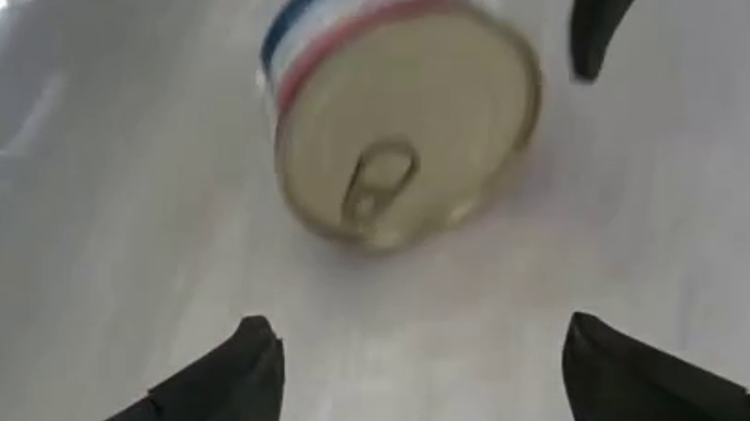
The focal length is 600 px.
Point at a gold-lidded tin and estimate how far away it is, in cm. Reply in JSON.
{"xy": [405, 80], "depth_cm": 17.0}
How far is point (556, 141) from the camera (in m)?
0.231
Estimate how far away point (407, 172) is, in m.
0.196
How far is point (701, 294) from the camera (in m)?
0.190
